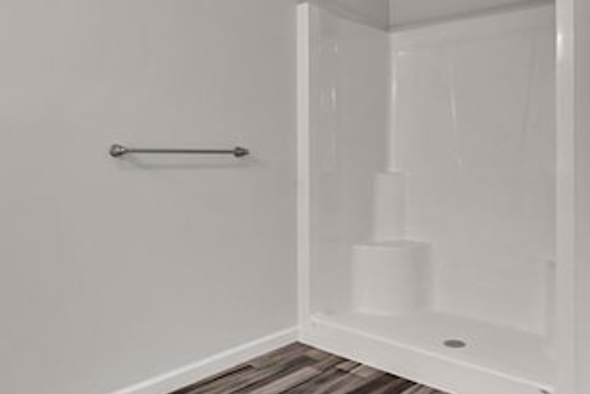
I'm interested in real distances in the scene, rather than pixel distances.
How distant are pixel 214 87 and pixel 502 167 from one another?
1.61 metres

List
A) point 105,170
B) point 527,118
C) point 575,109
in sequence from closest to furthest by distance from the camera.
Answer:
1. point 575,109
2. point 105,170
3. point 527,118

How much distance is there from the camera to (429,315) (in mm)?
2953

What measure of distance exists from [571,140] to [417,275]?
4.83ft

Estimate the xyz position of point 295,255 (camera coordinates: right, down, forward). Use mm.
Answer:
(17, 295, 2819)

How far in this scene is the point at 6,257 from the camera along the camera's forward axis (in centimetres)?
186

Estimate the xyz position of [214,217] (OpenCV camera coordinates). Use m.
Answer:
(-0.35, 0.08, 2.45)

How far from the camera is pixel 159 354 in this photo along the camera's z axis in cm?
230

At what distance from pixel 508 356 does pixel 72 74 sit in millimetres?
2119

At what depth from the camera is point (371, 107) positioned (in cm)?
316

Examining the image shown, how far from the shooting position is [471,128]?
116 inches

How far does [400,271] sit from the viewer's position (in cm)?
299

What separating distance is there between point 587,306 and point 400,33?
2.07 m

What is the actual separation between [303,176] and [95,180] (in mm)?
1078

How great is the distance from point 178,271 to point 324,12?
153 centimetres

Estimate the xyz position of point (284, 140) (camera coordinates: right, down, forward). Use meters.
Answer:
(-0.05, -0.30, 2.72)

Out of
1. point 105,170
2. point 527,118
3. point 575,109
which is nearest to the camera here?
point 575,109

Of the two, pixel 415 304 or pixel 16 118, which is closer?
pixel 16 118

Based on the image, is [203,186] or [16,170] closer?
[16,170]

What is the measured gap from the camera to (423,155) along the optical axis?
3.18m

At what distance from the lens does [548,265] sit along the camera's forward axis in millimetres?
2645

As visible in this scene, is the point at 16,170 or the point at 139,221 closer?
the point at 16,170

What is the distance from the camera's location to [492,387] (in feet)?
6.80
